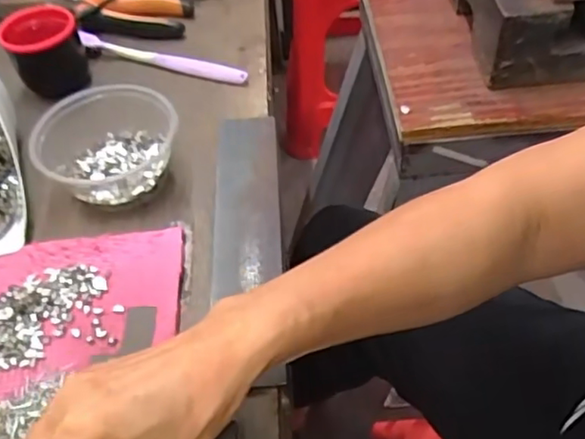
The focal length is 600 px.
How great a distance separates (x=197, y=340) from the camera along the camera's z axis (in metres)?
0.300

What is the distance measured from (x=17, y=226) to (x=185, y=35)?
26.7 centimetres

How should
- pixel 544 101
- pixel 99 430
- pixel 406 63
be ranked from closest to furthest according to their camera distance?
pixel 99 430
pixel 544 101
pixel 406 63

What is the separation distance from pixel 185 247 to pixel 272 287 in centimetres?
12.9

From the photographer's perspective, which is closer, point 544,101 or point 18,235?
point 18,235

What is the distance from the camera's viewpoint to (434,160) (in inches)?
23.05

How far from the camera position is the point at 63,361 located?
376 mm

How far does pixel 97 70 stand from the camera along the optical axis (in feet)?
1.945

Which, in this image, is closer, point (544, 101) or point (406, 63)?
point (544, 101)

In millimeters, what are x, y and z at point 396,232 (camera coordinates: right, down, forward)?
(60, 8, 347)

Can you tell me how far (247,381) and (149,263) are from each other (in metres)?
0.155

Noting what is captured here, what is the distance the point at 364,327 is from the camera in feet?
1.130

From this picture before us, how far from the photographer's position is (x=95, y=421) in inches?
10.59

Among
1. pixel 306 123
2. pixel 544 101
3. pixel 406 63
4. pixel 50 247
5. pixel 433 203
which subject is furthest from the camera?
pixel 306 123

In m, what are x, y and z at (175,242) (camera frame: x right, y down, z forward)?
(-0.084, 0.017, 0.434)

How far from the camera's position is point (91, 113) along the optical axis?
48.9 centimetres

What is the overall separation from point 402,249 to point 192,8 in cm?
41.9

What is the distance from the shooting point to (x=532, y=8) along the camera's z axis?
1.746 ft

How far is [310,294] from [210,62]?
1.062 ft

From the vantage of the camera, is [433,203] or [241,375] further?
[433,203]

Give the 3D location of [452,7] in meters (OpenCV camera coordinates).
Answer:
(0.179, -0.237, 0.675)

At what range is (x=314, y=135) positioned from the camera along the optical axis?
1.429 m

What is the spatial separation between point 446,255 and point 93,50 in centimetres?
42.2
